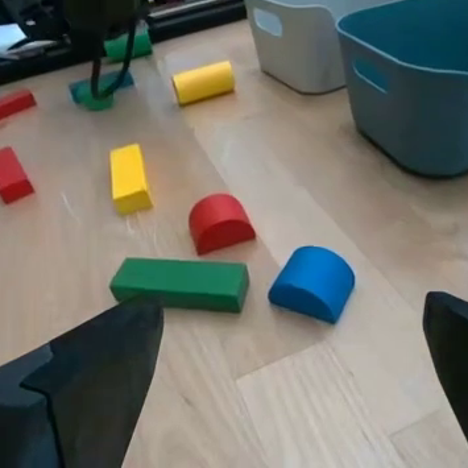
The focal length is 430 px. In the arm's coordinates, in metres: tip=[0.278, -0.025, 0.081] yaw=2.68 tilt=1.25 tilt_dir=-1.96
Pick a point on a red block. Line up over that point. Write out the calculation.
Red block: at (222, 222)
Going straight down, the gripper lands at: (326, 453)
Error right in the picture ≈ -0.043 m
Error up in the picture ≈ 0.126 m
Picture right, in the arm's axes = (cos(yaw), sin(yaw)) = (cos(2.68), sin(2.68)) = (-0.895, 0.445)
Picture up, in the arm's axes = (-sin(yaw), cos(yaw)) = (-0.445, -0.895)
Move = error right × picture right + error up × picture up = -0.043 × (-0.895, 0.445) + 0.126 × (-0.445, -0.895) = (-0.018, -0.132) m
Goal = tip + move = (0.278, -0.025) + (-0.018, -0.132) = (0.260, -0.157) m
Length of the move = √((-0.018)² + (-0.132)²) = 0.133 m
Lined up to begin with (within 0.02 m)? 0.133 ≥ 0.02, so no
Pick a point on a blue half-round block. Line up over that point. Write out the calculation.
Blue half-round block: at (313, 282)
Going straight down, the gripper lands at: (326, 453)
Error right in the picture ≈ 0.006 m (measured in the arm's xy plane; from this camera angle, the point appears left of the landing spot)
Error up in the picture ≈ 0.072 m
Picture right, in the arm's axes = (cos(yaw), sin(yaw)) = (cos(2.68), sin(2.68)) = (-0.895, 0.445)
Picture up, in the arm's axes = (-sin(yaw), cos(yaw)) = (-0.445, -0.895)
Move = error right × picture right + error up × picture up = 0.006 × (-0.895, 0.445) + 0.072 × (-0.445, -0.895) = (-0.037, -0.062) m
Goal = tip + move = (0.278, -0.025) + (-0.037, -0.062) = (0.241, -0.087) m
Length of the move = √((-0.037)² + (-0.062)²) = 0.072 m
Lined up to begin with (within 0.02 m)? 0.072 ≥ 0.02, so no
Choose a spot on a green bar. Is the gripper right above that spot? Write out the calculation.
Green bar: at (181, 284)
Going straight down, the gripper lands at: (326, 453)
Error right in the picture ≈ -0.064 m
Error up in the picture ≈ 0.086 m
Picture right, in the arm's axes = (cos(yaw), sin(yaw)) = (cos(2.68), sin(2.68)) = (-0.895, 0.445)
Picture up, in the arm's axes = (-sin(yaw), cos(yaw)) = (-0.445, -0.895)
Move = error right × picture right + error up × picture up = -0.064 × (-0.895, 0.445) + 0.086 × (-0.445, -0.895) = (0.019, -0.105) m
Goal = tip + move = (0.278, -0.025) + (0.019, -0.105) = (0.297, -0.130) m
Length of the move = √(0.019² + (-0.105)²) = 0.107 m
Lined up (within 0.02 m)? 0.107 ≥ 0.02, so no
